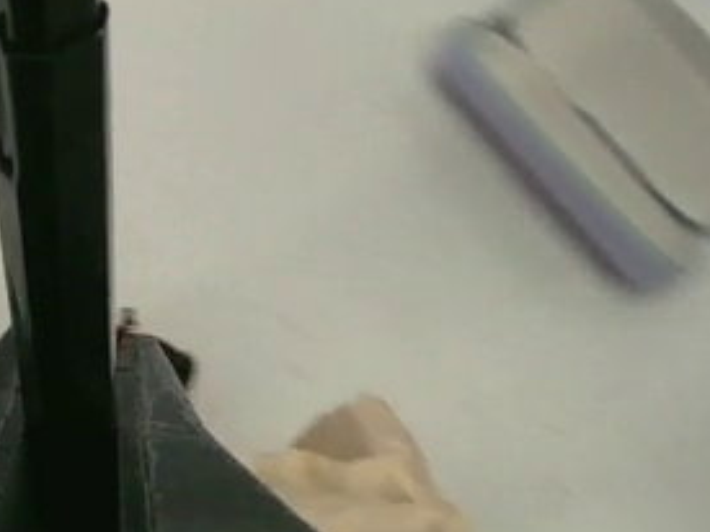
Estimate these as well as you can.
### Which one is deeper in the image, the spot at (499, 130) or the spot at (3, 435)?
The spot at (499, 130).

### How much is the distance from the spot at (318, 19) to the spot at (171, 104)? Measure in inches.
4.4 in.

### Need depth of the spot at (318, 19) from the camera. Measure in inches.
25.6 in.

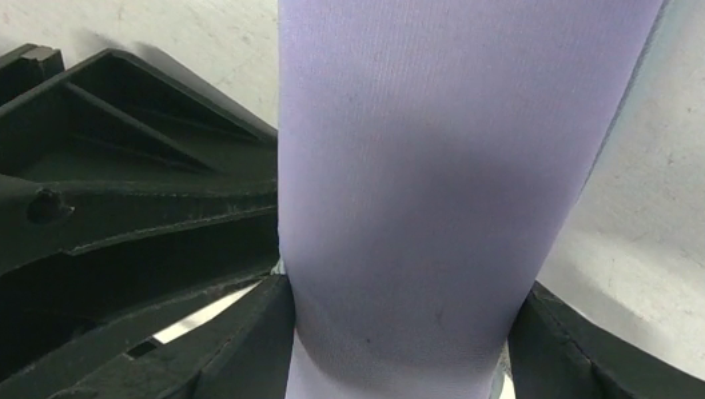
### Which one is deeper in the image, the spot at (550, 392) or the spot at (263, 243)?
The spot at (263, 243).

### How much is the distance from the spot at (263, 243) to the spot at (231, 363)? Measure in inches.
3.6 in.

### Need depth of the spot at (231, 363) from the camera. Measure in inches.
3.7 in.

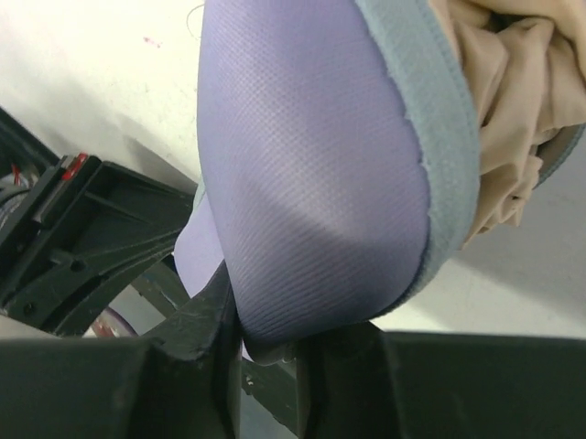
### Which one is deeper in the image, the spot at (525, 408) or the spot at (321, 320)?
The spot at (321, 320).

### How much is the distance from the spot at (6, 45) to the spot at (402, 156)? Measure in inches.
14.7 in.

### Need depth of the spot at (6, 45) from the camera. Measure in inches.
12.2 in.

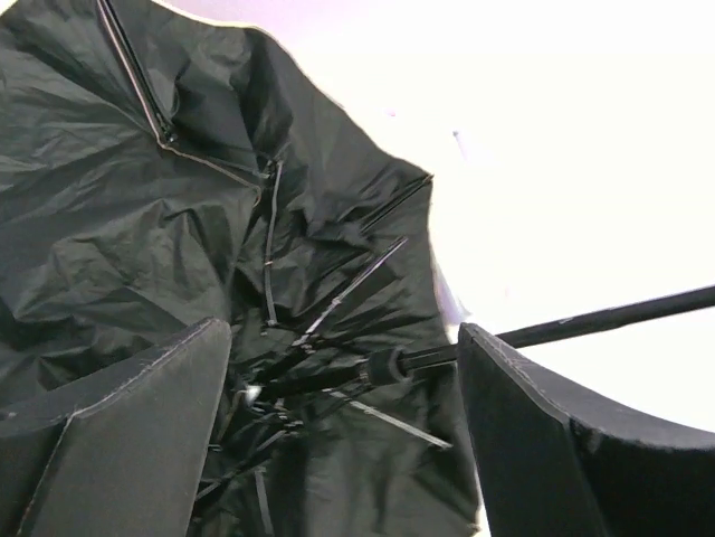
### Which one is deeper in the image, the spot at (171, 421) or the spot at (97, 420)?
The spot at (171, 421).

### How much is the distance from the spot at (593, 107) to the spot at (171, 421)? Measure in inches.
32.0 in.

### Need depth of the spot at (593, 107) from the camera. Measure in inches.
29.5 in.

